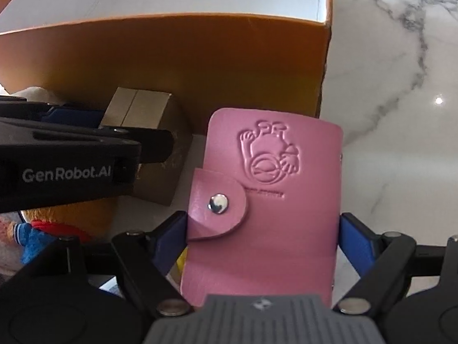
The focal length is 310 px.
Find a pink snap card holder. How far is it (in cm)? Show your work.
Location: (265, 208)
Endpoints: (189, 204), (338, 217)
Size in pixels = √((338 − 189)² + (217 − 204)²) = 150 px
Physical size ≈ 6.6 cm
Distance from the camera = focal length × physical size / size in pixels = 310 × 6.6 / 150 = 13.6 cm
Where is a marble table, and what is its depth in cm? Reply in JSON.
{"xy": [434, 53], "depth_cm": 27.1}
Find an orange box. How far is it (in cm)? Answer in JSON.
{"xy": [171, 57], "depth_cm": 15.7}
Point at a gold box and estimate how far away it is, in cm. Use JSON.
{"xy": [142, 110], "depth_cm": 17.9}
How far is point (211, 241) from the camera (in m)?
0.12
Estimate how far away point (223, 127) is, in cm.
14.4
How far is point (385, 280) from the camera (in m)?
0.07
